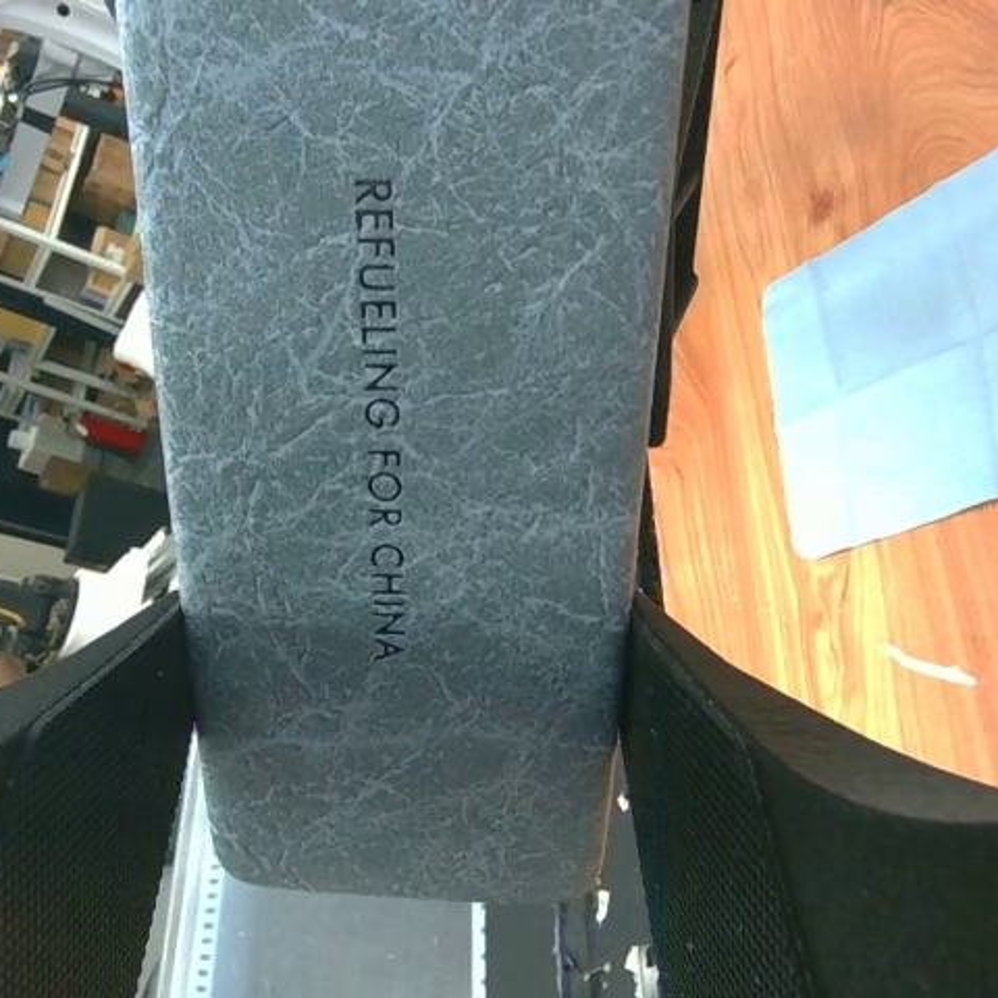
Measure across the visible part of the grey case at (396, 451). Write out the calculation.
Actual size ≈ 6.3 cm
Opposite edges: (167, 451), (643, 451)
Apparent size = 643 − 167 = 476 px
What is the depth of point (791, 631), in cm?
34.7
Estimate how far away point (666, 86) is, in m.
0.10
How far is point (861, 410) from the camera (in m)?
0.35
